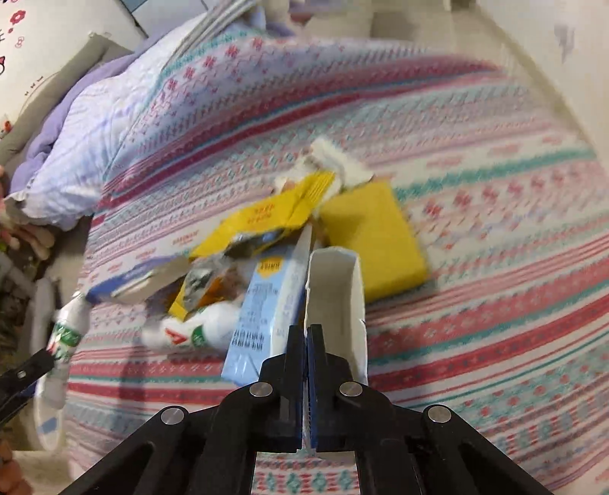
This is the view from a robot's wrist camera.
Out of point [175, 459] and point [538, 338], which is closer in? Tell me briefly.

The closer one is point [175, 459].

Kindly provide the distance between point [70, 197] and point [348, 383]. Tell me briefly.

That's roughly 0.89 meters.

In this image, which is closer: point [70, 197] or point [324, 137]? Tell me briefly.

Point [324, 137], I think.

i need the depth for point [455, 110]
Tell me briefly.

I'd say 0.25 meters.

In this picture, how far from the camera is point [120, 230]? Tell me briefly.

Roughly 0.37 meters from the viewpoint.

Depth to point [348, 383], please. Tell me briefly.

Depth: 0.07 meters.

